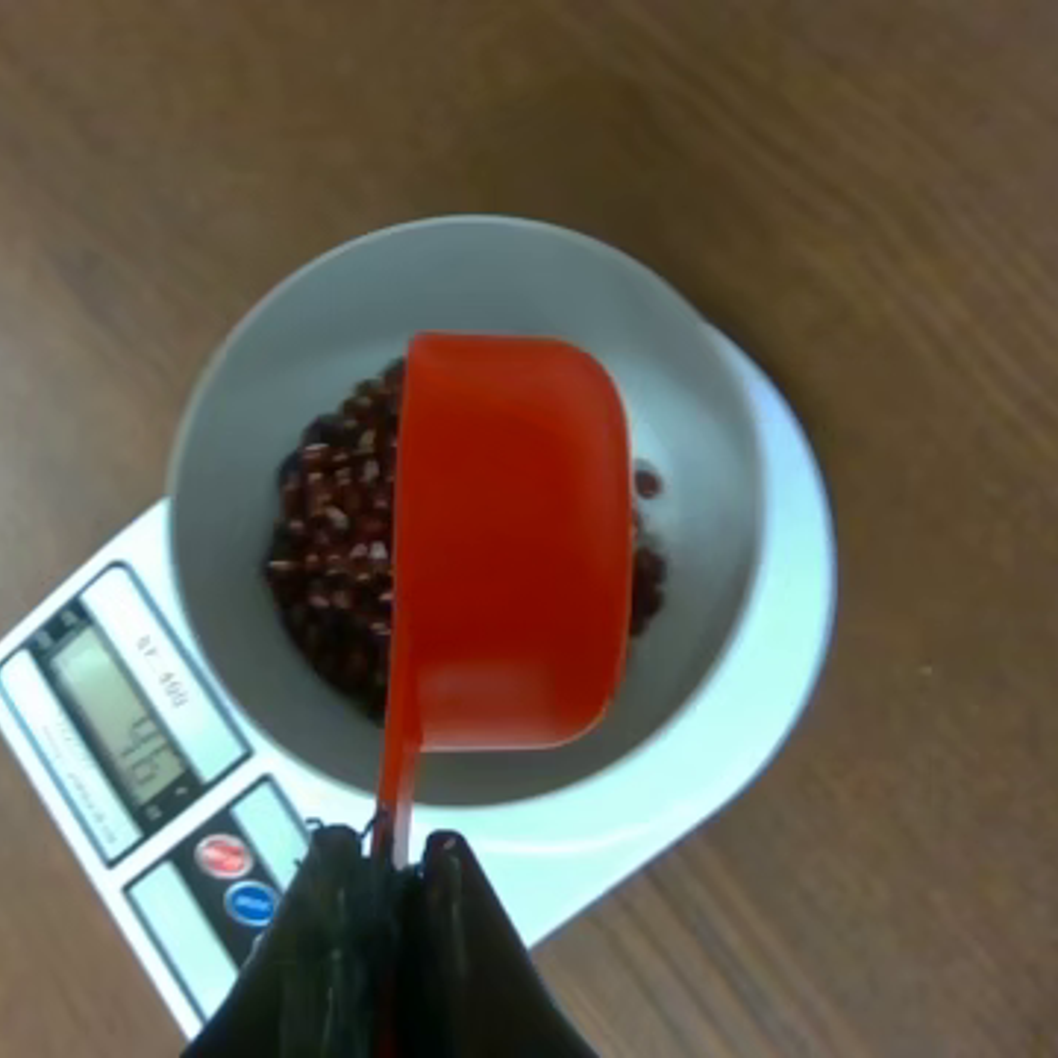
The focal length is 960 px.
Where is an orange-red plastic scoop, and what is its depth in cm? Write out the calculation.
Position in the image: (509, 630)
Endpoints: (394, 597), (626, 611)
Apparent size = sqrt((626 - 394)**2 + (611 - 597)**2) = 232 px
Real size ~ 2.5 cm
Depth = focal length * real size / apparent size = 960 * 2.5 / 232 = 10.3 cm
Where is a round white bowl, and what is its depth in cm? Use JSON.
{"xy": [451, 274], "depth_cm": 20.9}
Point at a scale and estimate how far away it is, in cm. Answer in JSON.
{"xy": [189, 806], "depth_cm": 25.8}
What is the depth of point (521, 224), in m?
0.193
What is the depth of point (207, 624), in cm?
19.6
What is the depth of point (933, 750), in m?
0.244
